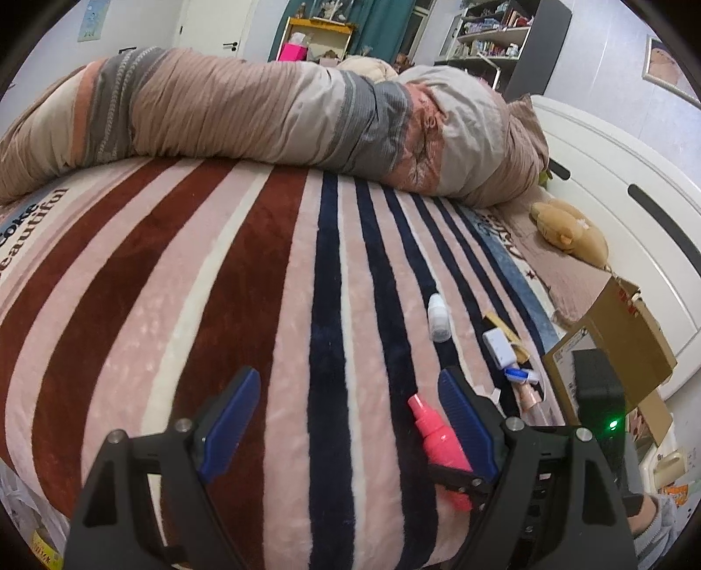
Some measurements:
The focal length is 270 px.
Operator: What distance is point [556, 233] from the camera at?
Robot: Roughly 481 millimetres from the viewpoint.
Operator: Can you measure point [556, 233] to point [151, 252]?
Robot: About 760 millimetres, straight-line.
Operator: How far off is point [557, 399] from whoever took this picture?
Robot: 277 millimetres.
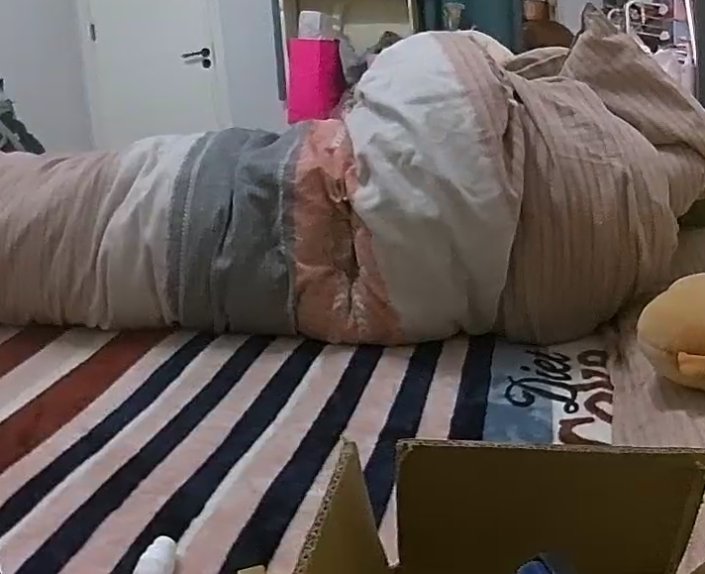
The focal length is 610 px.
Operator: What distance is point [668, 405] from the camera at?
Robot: Roughly 474 millimetres from the viewpoint.
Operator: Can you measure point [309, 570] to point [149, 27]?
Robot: About 3582 millimetres, straight-line.
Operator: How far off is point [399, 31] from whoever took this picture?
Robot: 2770 millimetres.
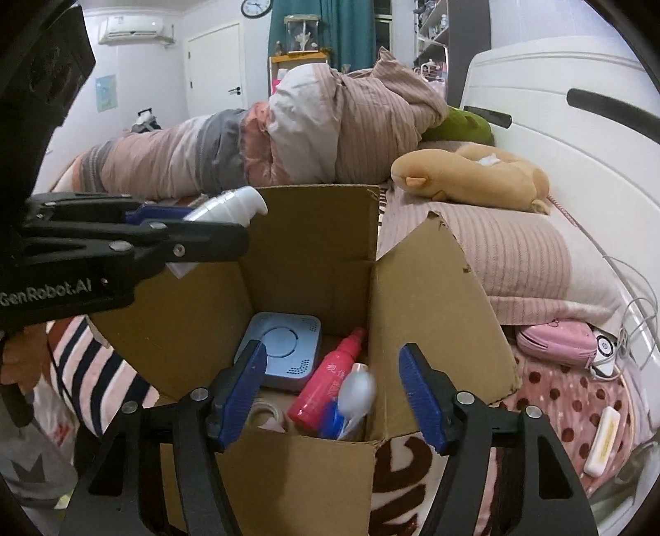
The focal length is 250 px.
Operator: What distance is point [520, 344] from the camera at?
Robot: Roughly 237 millimetres from the viewpoint.
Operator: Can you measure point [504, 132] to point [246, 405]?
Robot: About 1009 millimetres, straight-line.
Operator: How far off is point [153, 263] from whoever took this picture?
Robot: 73 millimetres.
